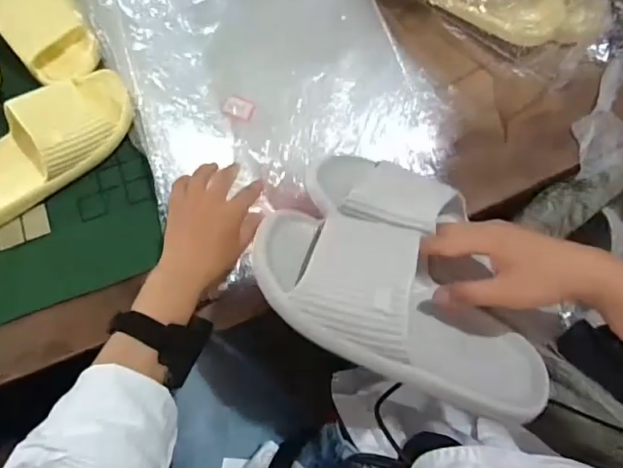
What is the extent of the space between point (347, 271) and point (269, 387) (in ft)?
0.94

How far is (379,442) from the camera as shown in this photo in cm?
43.8

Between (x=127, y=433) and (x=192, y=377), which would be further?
(x=192, y=377)

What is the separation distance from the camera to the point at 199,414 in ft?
1.78

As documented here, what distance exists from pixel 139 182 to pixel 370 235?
31.3 cm

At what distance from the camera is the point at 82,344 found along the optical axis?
0.50 m

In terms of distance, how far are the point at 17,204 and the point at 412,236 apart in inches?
17.52

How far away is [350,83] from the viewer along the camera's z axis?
0.55 metres

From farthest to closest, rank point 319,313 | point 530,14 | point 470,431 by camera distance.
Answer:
1. point 530,14
2. point 470,431
3. point 319,313

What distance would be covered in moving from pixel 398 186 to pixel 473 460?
0.761ft

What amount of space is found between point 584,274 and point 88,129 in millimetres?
515

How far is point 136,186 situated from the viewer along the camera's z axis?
56.5cm

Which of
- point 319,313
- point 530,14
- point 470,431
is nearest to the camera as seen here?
point 319,313

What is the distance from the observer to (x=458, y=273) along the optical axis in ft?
1.38

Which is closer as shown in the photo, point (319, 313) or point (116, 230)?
point (319, 313)

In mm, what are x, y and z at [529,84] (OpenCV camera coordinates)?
(268, -184, 587)

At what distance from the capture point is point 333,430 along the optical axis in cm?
45.5

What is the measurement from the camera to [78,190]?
55.7 centimetres

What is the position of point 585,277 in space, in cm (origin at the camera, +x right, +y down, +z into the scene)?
(20.2, 3.2, 35.2)

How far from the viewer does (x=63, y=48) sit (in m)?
0.59

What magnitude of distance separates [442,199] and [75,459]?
1.149 feet

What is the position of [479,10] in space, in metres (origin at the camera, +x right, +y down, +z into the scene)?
(0.208, -0.275, 0.590)

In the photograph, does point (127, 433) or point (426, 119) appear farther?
point (426, 119)
